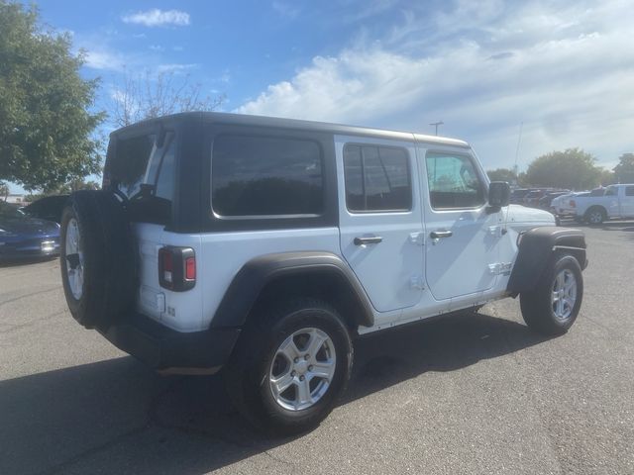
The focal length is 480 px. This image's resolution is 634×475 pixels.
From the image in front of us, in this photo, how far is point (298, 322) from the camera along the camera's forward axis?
3111 millimetres

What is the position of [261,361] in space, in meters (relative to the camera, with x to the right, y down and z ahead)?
(-0.34, 0.76, 2.96)

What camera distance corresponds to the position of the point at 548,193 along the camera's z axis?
101 ft

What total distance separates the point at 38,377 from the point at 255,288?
8.48ft

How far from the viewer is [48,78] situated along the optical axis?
14555 mm

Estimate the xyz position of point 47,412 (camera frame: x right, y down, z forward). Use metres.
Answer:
(-1.97, 1.28, 3.53)

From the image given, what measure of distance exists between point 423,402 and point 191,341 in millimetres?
1851

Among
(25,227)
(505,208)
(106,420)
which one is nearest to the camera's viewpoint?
(106,420)

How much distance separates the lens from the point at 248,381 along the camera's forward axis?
2.96 metres

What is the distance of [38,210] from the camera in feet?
48.0

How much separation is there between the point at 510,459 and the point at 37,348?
178 inches

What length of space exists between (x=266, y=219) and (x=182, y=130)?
75 centimetres

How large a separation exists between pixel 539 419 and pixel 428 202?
182cm

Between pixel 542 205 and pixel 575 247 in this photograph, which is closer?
pixel 575 247

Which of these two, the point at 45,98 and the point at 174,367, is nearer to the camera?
the point at 174,367

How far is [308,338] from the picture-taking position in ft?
10.8

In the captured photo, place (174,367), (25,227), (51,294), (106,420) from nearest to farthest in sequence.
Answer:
(174,367), (106,420), (51,294), (25,227)

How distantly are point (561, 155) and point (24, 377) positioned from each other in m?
74.5

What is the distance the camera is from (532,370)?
4230 millimetres

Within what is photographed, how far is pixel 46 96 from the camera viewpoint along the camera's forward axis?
14367 mm

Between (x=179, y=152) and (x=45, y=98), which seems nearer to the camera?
(x=179, y=152)

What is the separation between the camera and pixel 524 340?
5047mm

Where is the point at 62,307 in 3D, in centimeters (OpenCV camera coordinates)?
(-355, 98, 677)
